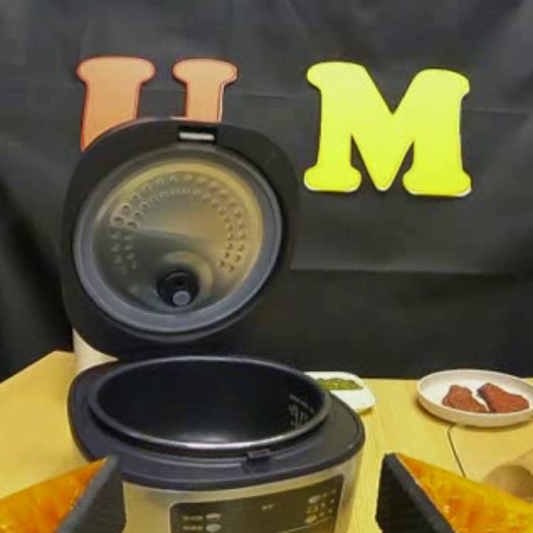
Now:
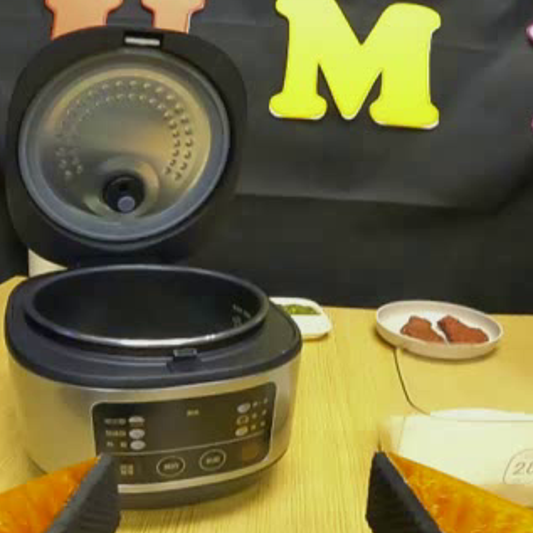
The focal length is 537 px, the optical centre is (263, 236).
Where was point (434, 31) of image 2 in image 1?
[463, 96]
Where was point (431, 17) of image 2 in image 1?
[460, 82]
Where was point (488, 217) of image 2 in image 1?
[530, 293]
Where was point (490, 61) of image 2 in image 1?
[518, 124]
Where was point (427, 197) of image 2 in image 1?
[463, 265]
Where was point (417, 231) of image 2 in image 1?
[454, 310]
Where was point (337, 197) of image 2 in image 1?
[367, 275]
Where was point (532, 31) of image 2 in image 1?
out of view
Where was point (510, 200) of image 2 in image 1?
out of view
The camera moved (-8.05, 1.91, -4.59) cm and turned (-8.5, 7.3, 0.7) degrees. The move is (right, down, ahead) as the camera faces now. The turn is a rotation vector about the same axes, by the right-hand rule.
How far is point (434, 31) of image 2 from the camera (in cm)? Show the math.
Match in image 1: (463, 96)
Lens distortion: too large to triangulate
Depth by eye ≈ 102.2 cm
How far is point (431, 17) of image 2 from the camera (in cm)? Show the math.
Match in image 1: (460, 82)
Lens distortion: too large to triangulate
Depth by eye ≈ 101.7 cm
